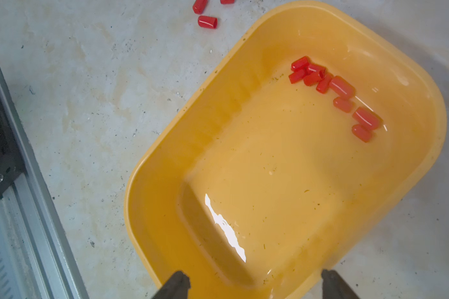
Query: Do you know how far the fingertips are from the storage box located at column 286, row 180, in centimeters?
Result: 13.0 cm.
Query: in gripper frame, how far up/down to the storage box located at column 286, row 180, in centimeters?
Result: 3.5 cm down.
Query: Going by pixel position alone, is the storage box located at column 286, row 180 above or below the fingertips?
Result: Above.
